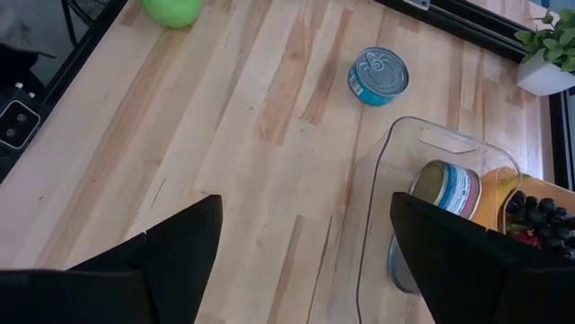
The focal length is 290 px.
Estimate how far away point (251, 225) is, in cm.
35.2
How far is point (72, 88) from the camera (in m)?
0.36
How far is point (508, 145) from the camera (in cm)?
48.2
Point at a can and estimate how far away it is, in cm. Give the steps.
Pixel: (378, 76)
Edge pixels: (358, 57), (396, 95)
Size in pixels = √((396 - 358)² + (95 - 57)²) = 54 px
True size ≈ 7.9 cm
Distance = focal length × true size / size in pixels = 290 × 7.9 / 54 = 42.4 cm
